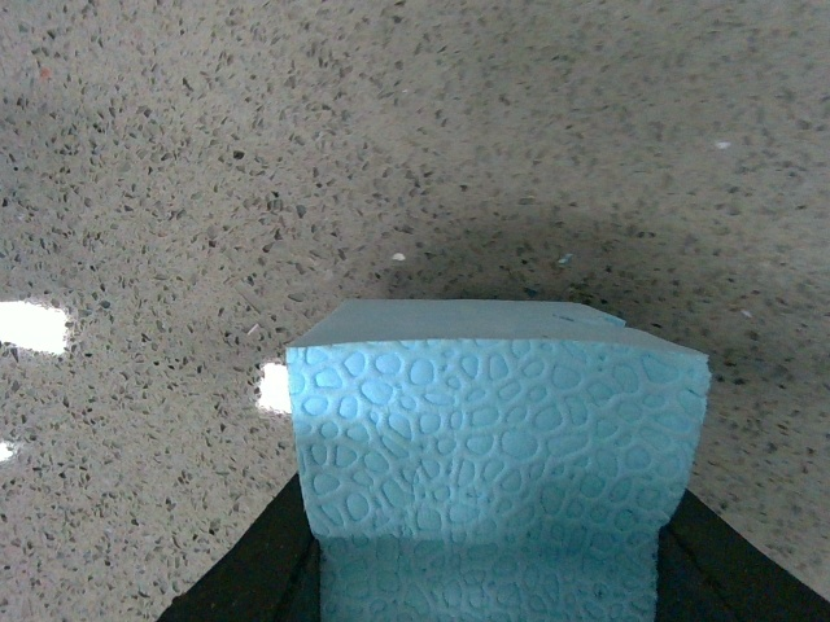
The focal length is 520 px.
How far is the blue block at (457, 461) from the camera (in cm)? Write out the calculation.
Real span ≈ 5.2 cm
Edges: (298, 461), (691, 461)
Span in the image = 691 - 298 = 393 px
Depth = focal length × real span / span in the image = 520 × 5.2 / 393 = 6.9 cm
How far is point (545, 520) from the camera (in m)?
0.070
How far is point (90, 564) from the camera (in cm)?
15.6
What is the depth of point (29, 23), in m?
0.143
